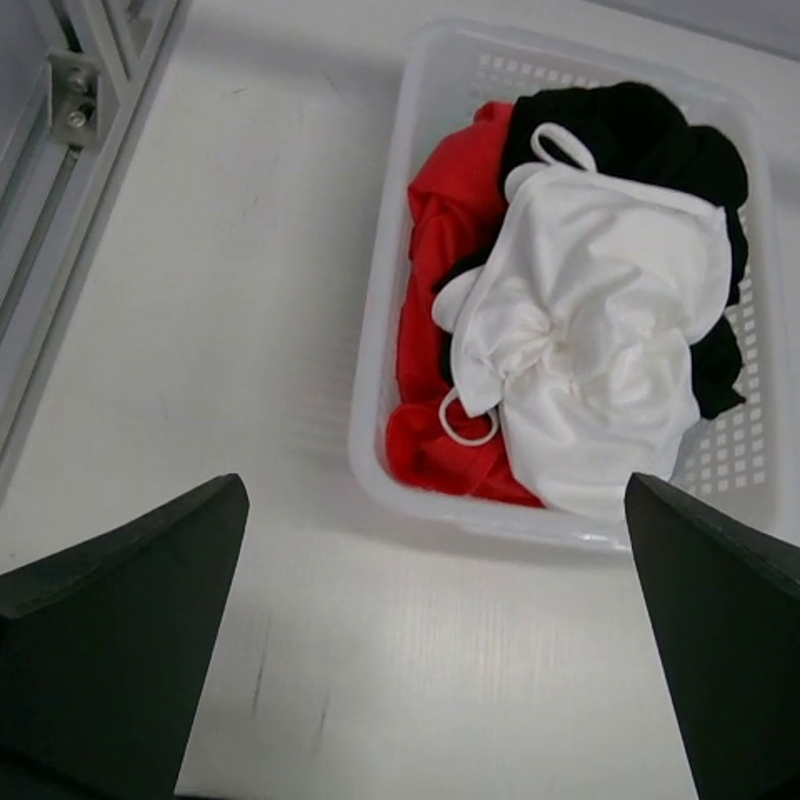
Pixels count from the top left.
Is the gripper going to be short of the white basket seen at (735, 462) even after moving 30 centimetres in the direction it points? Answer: No.
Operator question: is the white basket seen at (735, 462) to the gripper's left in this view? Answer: No.
